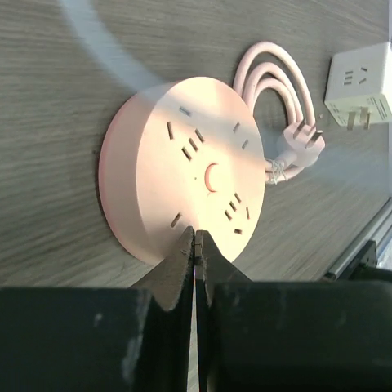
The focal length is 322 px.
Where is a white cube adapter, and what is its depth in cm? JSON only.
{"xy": [363, 81], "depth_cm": 31.7}
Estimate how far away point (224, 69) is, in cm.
21.2
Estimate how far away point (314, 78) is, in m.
0.32
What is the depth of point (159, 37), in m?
0.17
